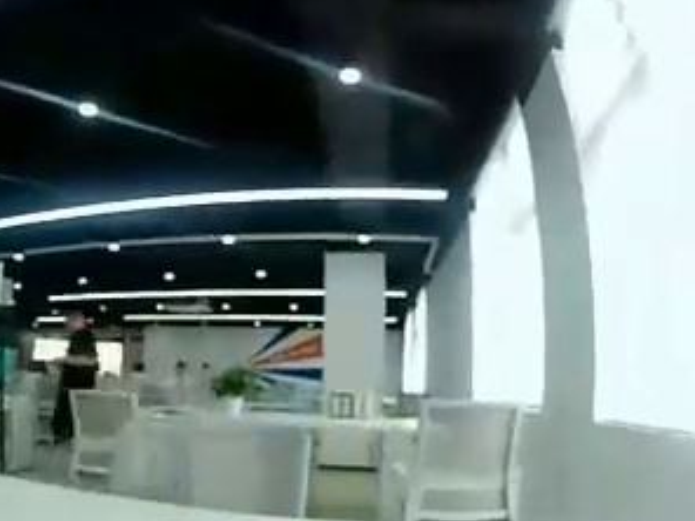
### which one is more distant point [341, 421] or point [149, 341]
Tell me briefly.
Of point [341, 421] and point [149, 341], the one sitting further away is point [149, 341].

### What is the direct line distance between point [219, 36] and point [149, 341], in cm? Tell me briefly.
The real-world distance between point [219, 36] and point [149, 341] is approximately 314 cm.

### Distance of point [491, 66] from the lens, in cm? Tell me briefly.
Seen from the camera, point [491, 66] lies at a depth of 292 cm.

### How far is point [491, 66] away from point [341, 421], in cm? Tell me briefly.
Straight-line distance, point [491, 66] to point [341, 421]: 246 cm.

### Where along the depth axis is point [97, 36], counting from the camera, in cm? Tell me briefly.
Measured from the camera, point [97, 36] is 233 cm away.

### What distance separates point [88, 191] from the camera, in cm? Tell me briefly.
Point [88, 191] has a depth from the camera of 370 cm.

